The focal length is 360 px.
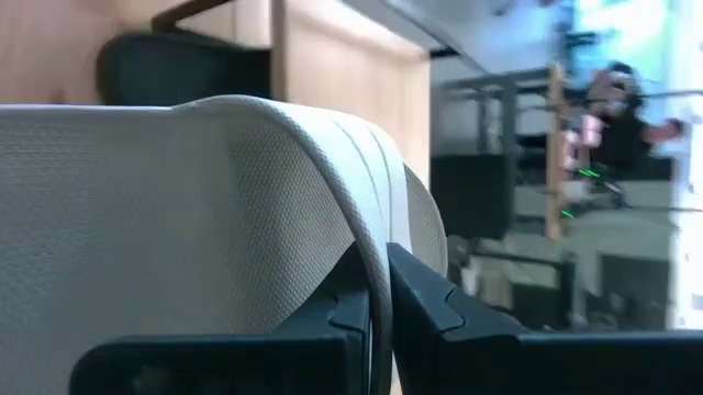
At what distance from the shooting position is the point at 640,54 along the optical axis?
3398 millimetres

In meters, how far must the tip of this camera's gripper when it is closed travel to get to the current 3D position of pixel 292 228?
0.030

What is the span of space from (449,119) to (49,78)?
9.604ft

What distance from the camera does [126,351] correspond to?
3.5cm

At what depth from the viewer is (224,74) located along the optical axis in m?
0.316

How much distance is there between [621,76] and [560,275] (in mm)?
1598

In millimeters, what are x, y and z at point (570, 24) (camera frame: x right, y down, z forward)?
(2562, -2004, 4119)

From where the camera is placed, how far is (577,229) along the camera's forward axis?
3.002m

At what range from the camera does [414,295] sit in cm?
7.1

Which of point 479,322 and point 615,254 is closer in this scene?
point 479,322

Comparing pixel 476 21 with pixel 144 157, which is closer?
pixel 144 157

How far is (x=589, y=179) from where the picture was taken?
2768 millimetres

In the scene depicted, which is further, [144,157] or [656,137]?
[656,137]

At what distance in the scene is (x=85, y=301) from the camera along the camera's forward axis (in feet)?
0.334

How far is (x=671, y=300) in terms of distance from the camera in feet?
8.232

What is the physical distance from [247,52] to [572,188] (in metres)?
3.052

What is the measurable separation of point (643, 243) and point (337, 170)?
355.3cm

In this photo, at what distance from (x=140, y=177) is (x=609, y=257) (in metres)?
3.339

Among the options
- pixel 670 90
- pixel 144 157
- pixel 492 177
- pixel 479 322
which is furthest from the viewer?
pixel 670 90

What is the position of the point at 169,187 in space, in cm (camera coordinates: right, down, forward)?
(-5.3, -0.3, 10.5)

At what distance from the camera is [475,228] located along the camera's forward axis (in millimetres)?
2484

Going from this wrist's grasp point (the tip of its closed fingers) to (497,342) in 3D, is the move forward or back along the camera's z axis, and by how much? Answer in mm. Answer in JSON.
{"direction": "back", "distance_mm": 70}

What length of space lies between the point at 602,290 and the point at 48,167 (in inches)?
134.35

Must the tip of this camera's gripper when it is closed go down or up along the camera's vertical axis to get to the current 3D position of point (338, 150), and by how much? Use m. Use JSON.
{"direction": "up", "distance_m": 0.031}

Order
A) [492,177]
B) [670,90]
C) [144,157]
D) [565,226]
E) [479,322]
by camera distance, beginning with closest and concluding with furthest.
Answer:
[479,322], [144,157], [492,177], [565,226], [670,90]

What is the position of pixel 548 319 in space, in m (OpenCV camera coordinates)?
(1.634, 1.016, 2.927)

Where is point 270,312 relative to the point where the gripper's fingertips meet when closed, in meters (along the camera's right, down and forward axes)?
(-0.036, 0.018, 0.004)
